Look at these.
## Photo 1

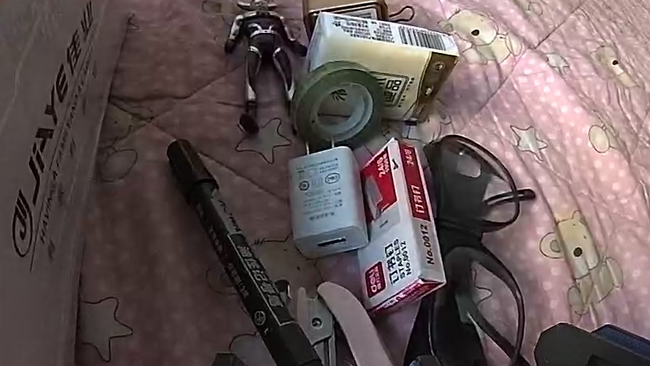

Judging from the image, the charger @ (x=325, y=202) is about 4.7 cm long.
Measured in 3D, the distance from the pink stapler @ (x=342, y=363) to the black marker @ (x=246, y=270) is 5.6 cm.
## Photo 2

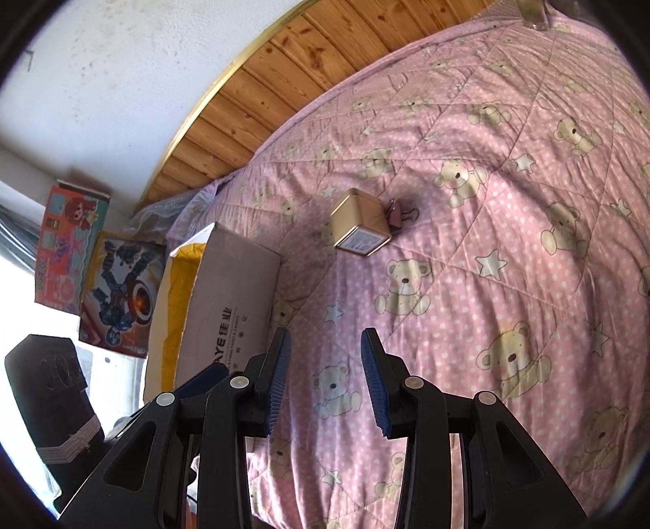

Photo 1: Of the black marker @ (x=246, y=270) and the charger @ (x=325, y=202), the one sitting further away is the charger.
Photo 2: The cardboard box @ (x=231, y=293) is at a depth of 30.2 cm.
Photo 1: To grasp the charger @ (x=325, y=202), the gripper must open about 3.2 cm.
